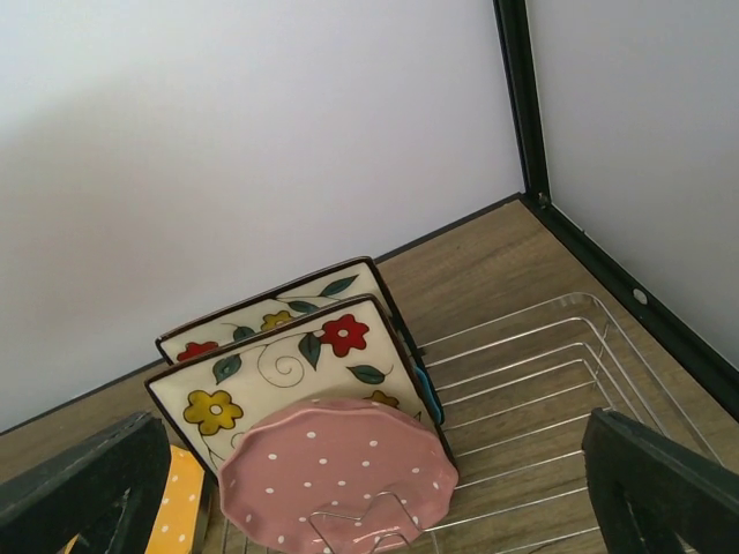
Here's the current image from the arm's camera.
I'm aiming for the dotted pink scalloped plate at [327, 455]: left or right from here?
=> left
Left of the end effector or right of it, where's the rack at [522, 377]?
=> right
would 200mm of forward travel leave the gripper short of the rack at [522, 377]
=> Yep
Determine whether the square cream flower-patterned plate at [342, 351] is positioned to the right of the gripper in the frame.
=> Nope
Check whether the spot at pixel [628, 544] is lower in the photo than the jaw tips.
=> Yep
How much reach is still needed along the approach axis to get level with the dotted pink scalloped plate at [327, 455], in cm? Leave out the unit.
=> 19.8
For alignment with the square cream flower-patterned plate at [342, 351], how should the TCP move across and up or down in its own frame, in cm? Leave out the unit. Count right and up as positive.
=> (-2.5, -13.9)
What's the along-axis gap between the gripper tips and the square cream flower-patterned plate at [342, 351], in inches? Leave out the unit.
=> 9.2
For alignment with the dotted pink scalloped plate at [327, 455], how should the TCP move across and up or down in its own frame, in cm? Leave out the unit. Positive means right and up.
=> (-3.7, -21.5)
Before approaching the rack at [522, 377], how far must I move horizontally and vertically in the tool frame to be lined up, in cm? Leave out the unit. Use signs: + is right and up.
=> (16.5, -23.8)
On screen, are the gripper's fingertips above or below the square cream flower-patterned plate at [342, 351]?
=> Below
